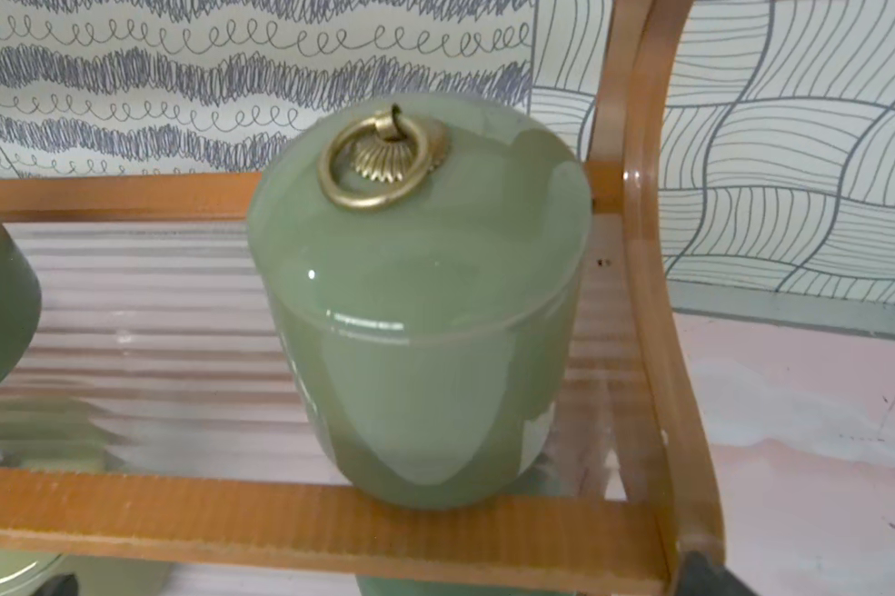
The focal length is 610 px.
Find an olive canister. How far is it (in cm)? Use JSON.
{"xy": [418, 219], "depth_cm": 11.5}
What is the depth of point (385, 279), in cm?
11.2
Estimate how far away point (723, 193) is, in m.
0.356
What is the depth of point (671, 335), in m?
0.171
